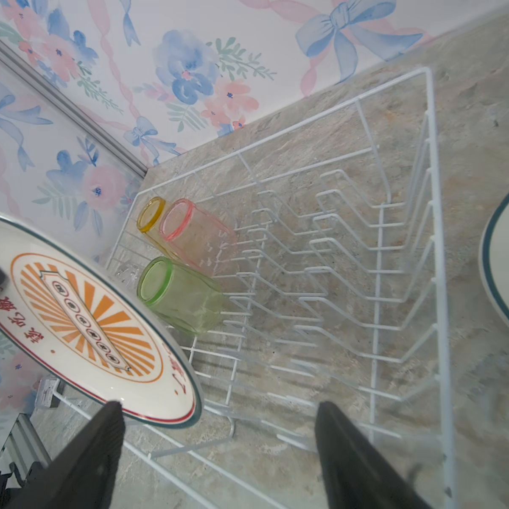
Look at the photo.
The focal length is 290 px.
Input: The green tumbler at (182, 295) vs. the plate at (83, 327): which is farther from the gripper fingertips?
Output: the green tumbler
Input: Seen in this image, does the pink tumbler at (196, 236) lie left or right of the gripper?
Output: left
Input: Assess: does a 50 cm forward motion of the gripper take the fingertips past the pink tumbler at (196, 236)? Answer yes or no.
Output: yes
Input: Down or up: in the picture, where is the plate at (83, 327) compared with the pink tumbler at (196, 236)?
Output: down
